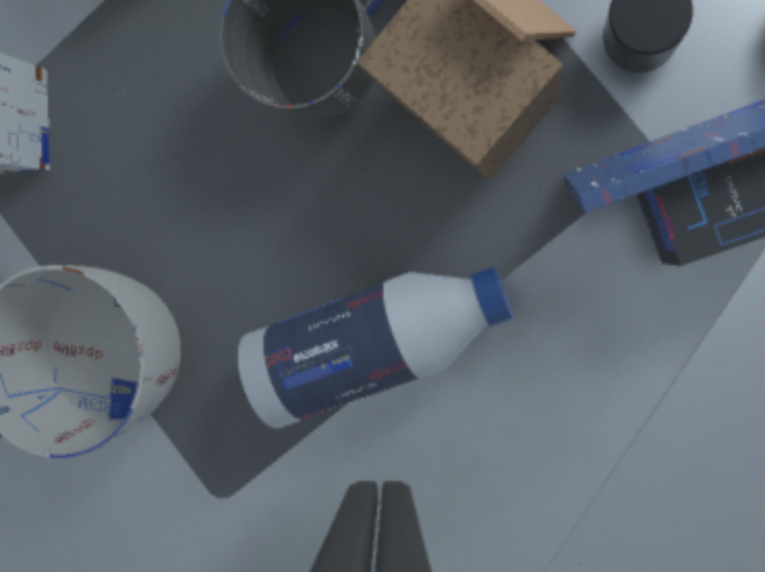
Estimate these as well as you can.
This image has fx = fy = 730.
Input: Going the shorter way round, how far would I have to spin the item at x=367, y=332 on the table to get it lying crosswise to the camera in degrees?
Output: 21 degrees.
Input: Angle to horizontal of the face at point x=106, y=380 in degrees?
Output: 0 degrees.
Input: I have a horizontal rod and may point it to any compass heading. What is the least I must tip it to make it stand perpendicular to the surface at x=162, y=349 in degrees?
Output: 7 degrees.
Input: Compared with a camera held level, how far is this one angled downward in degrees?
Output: 77 degrees.
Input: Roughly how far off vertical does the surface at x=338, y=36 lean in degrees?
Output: 90 degrees.
